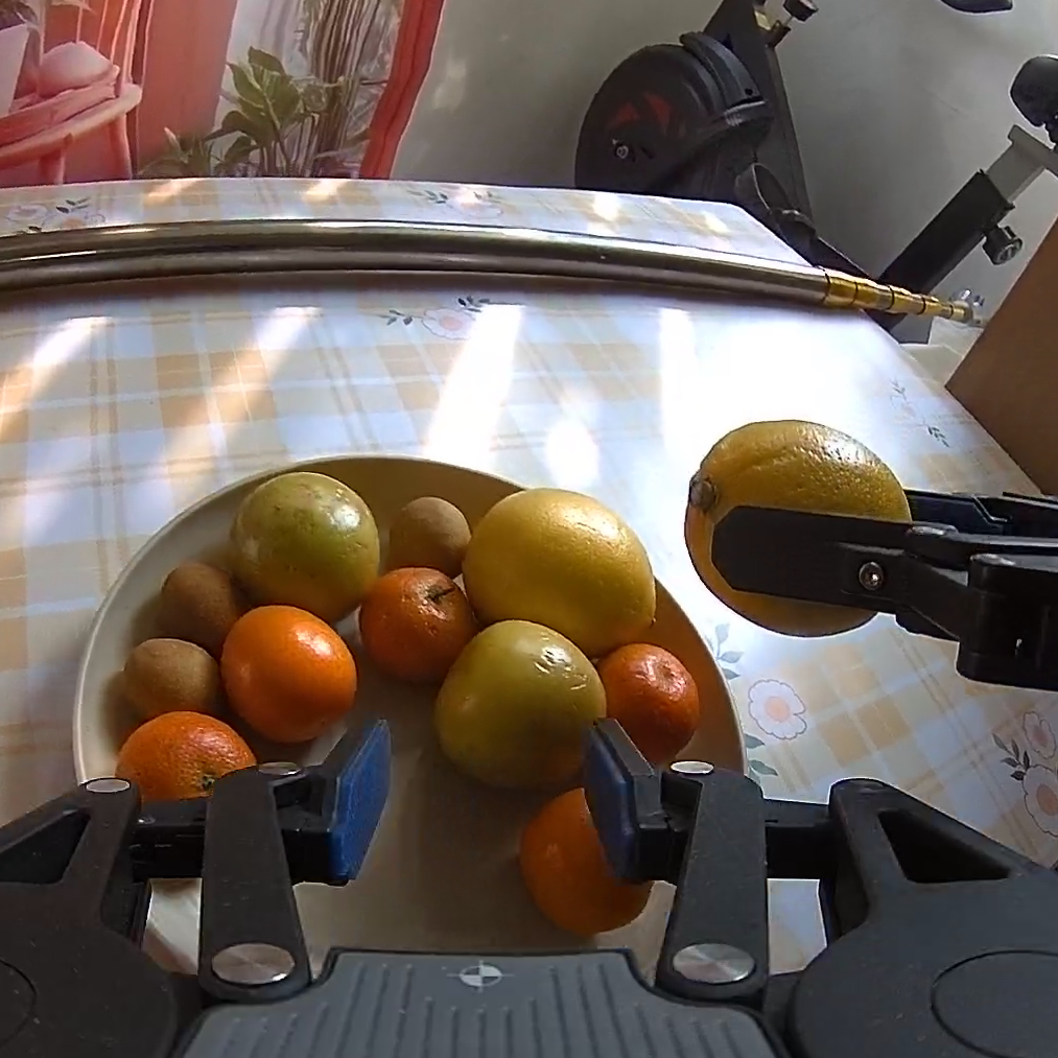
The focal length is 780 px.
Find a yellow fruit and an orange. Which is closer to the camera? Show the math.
Yellow fruit: pixel (546, 556), depth ≈ 23.0 cm
Orange: pixel (285, 669), depth ≈ 19.8 cm
Depths: 19.8 < 23.0
Closer to the camera: orange
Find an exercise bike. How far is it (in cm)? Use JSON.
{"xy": [691, 118], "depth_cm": 117.4}
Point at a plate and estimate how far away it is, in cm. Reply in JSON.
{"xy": [442, 876], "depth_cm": 20.2}
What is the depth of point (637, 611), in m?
0.236
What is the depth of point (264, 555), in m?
0.220
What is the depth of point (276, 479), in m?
0.232
